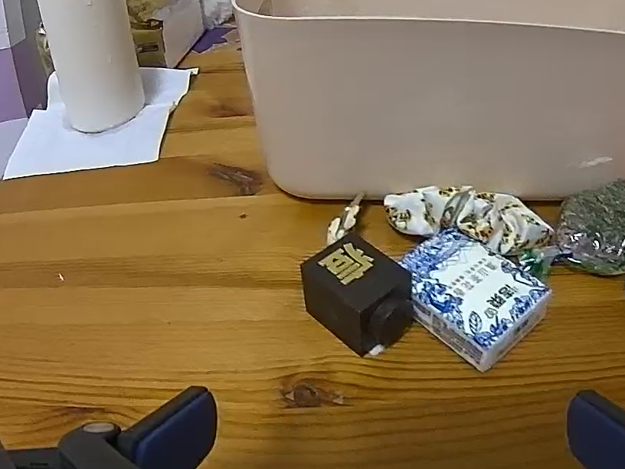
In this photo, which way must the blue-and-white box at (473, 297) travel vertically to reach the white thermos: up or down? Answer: up
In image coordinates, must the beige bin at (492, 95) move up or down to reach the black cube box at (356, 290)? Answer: down
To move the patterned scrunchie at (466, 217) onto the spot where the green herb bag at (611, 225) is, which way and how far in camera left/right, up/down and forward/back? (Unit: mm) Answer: 81 mm right; 3 mm down; 14 mm forward
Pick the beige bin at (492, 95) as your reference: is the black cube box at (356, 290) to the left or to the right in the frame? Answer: left
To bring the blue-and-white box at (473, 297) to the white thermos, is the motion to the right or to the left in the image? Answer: left
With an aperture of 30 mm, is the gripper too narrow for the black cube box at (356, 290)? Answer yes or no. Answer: yes
